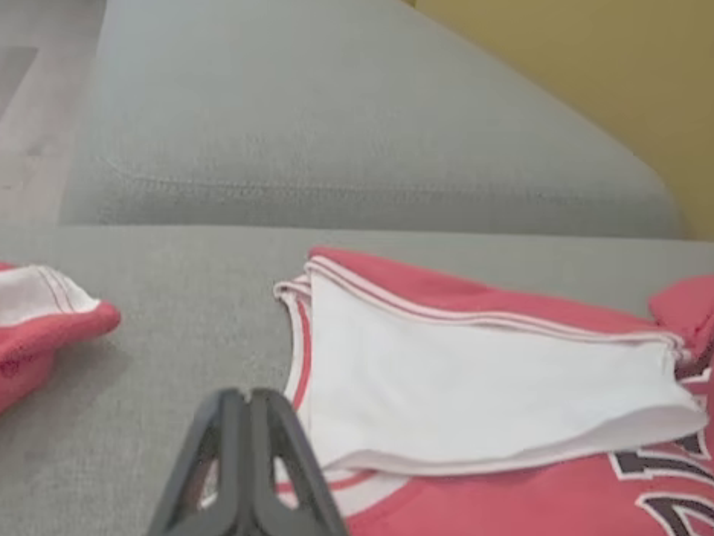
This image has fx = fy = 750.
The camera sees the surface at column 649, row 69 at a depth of 863 millimeters.
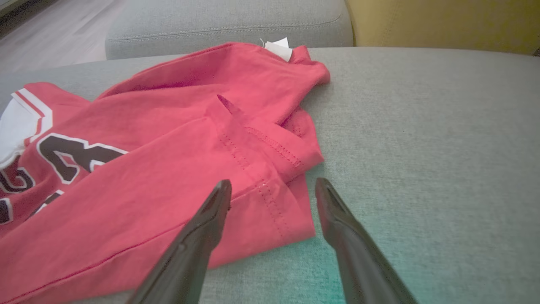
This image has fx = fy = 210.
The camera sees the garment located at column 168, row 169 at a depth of 129 millimeters.
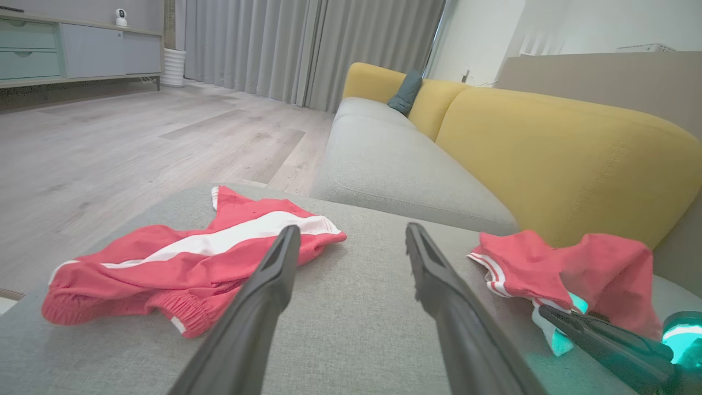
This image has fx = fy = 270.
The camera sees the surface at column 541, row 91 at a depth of 1275 millimeters.
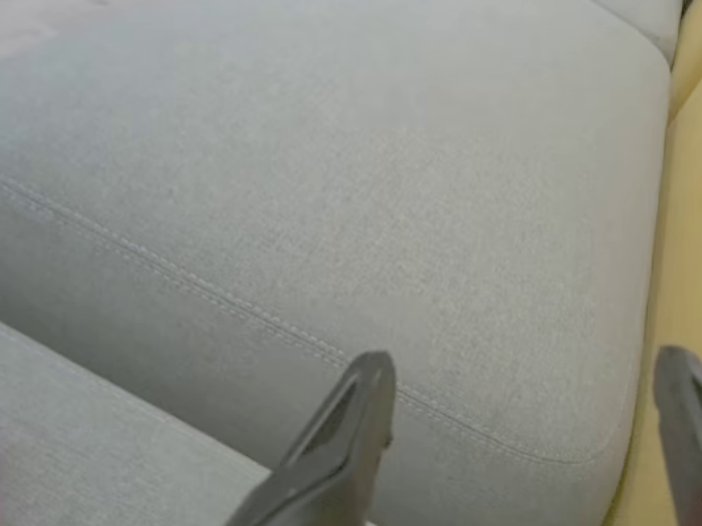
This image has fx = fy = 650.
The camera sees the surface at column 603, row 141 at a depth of 754 millimeters.
